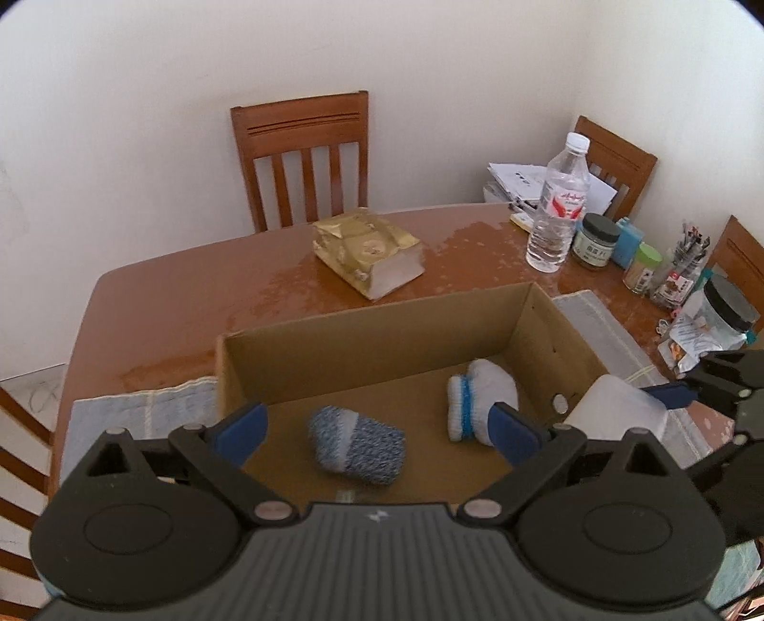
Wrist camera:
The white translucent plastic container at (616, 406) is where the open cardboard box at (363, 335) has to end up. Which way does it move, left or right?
right

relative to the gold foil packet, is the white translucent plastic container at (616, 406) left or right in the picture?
right

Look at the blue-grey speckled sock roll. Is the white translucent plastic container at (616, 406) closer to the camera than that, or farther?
closer

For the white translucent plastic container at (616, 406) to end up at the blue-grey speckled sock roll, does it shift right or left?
left

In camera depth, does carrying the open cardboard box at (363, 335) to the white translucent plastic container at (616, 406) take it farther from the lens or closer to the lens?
closer

